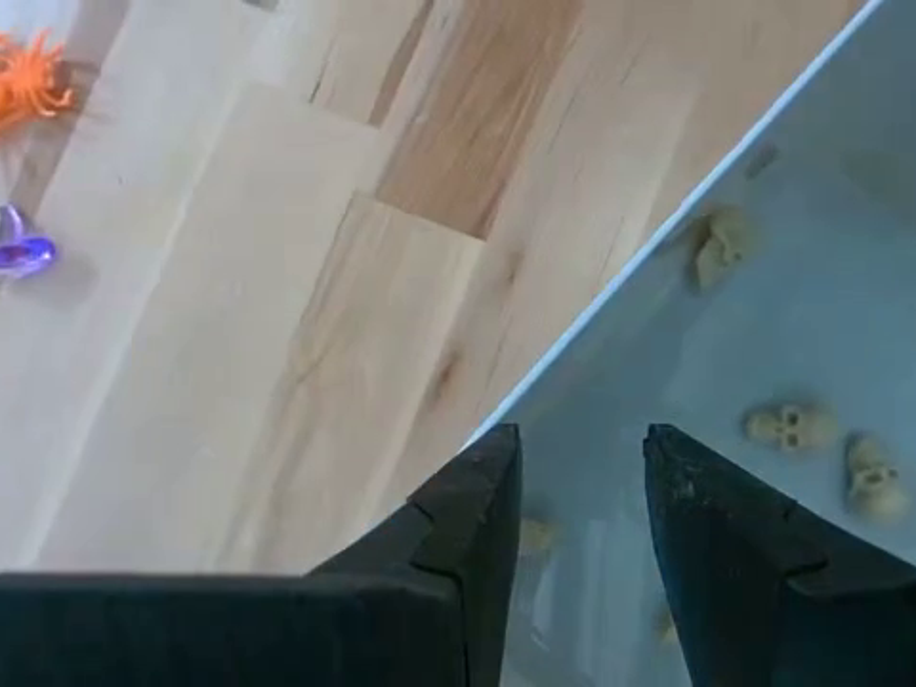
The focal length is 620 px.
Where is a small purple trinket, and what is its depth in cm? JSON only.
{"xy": [21, 250], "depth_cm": 18.9}
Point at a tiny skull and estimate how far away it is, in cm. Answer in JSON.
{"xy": [792, 428], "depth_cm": 18.5}
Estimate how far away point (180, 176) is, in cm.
19.2
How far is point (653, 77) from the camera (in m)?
0.19
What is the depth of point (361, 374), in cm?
18.9
